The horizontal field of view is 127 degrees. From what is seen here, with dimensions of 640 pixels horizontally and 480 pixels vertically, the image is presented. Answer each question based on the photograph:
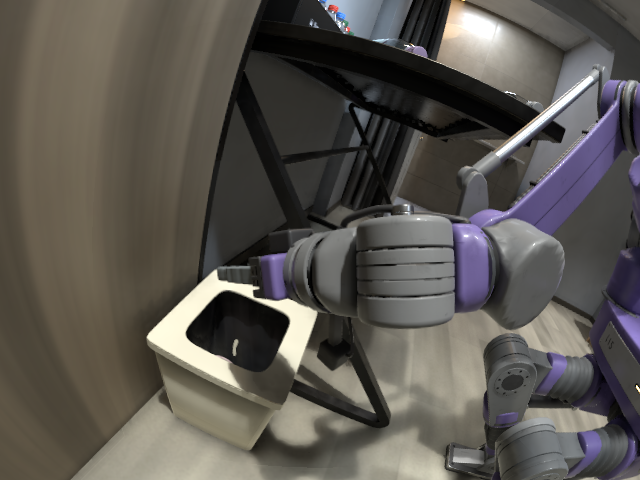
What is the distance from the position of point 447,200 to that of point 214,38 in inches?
122.85

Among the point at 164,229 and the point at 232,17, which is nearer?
the point at 232,17

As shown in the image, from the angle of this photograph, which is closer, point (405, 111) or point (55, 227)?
point (55, 227)

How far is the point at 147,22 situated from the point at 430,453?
38.47 inches

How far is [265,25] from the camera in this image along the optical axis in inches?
14.57

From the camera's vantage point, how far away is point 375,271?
0.562ft

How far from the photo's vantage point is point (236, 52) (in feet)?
1.168

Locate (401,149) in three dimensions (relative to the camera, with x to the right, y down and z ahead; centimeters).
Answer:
(54.1, -60.0, 180.8)

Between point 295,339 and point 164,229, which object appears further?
point 295,339

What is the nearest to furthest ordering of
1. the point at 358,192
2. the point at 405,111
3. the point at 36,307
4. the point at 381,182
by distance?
1. the point at 36,307
2. the point at 405,111
3. the point at 381,182
4. the point at 358,192

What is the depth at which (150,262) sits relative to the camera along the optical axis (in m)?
0.386

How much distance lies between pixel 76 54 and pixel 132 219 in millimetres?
218

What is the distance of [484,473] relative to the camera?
497mm

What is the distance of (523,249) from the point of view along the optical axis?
6.50 inches

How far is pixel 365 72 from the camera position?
0.381m

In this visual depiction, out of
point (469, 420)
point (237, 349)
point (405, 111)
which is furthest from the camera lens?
point (405, 111)

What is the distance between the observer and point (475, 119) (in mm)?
361

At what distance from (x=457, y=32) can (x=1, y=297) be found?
3635 mm

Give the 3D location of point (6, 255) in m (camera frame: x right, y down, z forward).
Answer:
(-0.289, 0.014, 0.154)

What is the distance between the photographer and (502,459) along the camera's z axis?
10.30 inches

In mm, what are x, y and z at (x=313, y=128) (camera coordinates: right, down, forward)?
(-29, -502, 1239)

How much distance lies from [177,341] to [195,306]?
8.7 cm

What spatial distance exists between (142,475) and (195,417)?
175 millimetres
